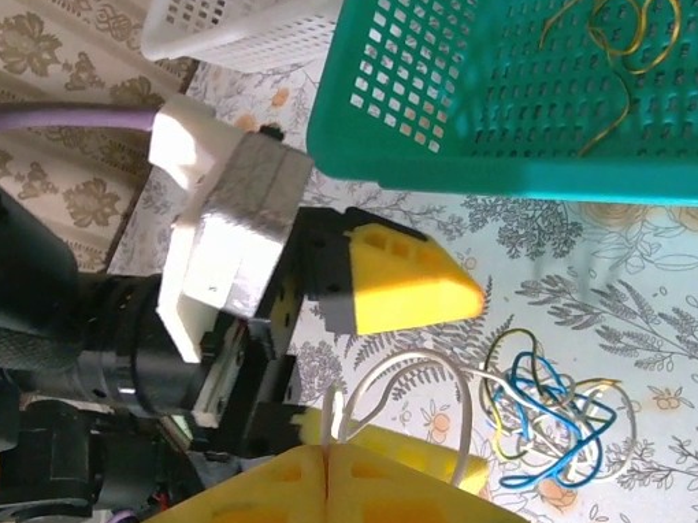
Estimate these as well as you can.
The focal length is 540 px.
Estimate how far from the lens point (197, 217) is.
142 mm

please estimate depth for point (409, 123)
342 mm

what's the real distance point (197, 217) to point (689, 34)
290 mm

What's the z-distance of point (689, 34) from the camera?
294 mm

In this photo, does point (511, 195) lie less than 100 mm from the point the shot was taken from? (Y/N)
N

